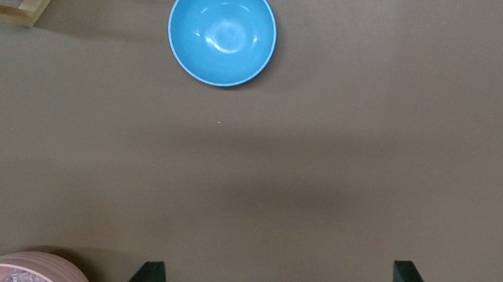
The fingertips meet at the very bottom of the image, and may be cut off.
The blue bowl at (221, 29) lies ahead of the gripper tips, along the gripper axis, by 36.9cm.
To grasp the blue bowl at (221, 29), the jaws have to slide left.
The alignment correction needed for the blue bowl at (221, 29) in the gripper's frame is 10.4cm left and 15.8cm up.
